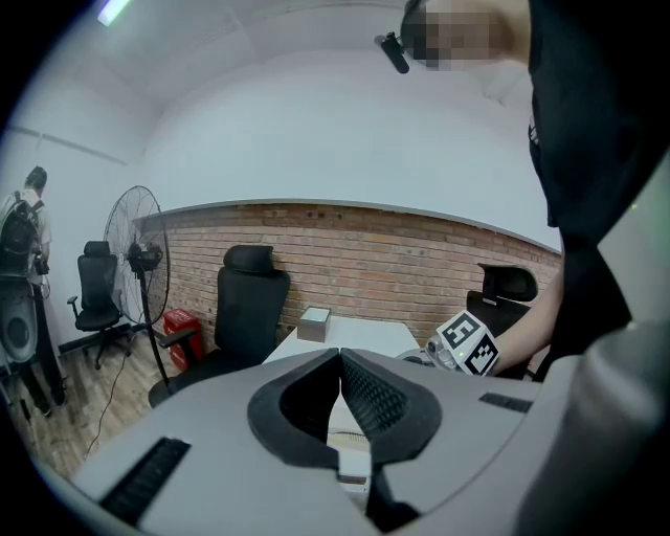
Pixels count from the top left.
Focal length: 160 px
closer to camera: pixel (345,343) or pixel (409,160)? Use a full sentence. Checking pixel (345,343) against pixel (409,160), the one with less depth is pixel (345,343).
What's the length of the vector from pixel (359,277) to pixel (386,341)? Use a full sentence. Pixel (386,341) lies at a distance from pixel (359,277) of about 413 mm.
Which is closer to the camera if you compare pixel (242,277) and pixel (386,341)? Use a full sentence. Of pixel (242,277) and pixel (386,341), the one in front from the camera's view is pixel (386,341).
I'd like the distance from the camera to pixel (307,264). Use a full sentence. The scene depth at pixel (307,264) is 992 mm.
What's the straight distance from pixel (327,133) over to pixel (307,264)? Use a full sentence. The vector from pixel (327,133) to pixel (307,264) has a length of 836 mm.
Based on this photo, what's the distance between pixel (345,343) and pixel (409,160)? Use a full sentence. The straight-line distance between pixel (345,343) and pixel (409,160) is 1047 mm.
